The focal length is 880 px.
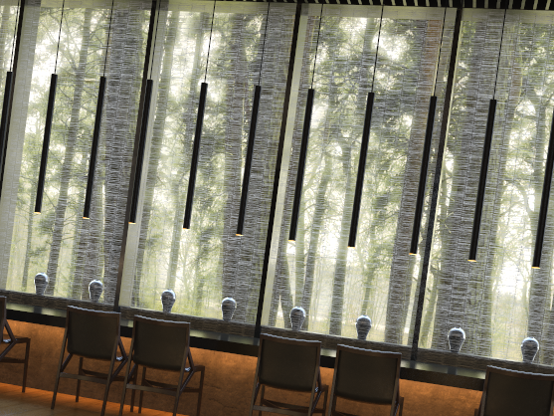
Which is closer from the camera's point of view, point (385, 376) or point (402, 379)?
point (385, 376)

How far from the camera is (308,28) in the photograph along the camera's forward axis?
8.83m

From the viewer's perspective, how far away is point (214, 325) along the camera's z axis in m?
8.67

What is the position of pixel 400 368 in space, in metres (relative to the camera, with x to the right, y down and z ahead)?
(0.93, 1.22, 6.69)

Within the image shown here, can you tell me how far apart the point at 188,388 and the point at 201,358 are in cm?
51

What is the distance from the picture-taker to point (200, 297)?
72.7 feet

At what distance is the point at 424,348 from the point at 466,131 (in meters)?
2.03

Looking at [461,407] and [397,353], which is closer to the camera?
[397,353]

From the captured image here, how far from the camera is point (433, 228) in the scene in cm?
830

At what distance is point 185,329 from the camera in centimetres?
663

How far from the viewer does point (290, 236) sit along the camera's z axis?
7.35 metres

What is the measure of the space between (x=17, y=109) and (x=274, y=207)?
10.1 ft

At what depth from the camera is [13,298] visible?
9.16m

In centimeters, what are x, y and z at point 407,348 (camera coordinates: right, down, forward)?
(122, 132, 828)

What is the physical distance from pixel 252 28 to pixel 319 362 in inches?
153

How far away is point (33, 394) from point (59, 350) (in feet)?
1.62

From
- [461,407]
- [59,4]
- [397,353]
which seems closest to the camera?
[397,353]

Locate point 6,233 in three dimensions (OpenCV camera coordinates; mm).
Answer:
(-2899, 264, 9264)

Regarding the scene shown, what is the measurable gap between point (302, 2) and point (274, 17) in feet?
46.2

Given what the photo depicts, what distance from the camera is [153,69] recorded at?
9.12m

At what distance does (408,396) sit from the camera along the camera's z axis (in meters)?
6.98

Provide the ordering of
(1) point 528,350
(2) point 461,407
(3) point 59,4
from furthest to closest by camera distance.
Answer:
(3) point 59,4 > (1) point 528,350 > (2) point 461,407

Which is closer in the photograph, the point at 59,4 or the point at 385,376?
the point at 385,376
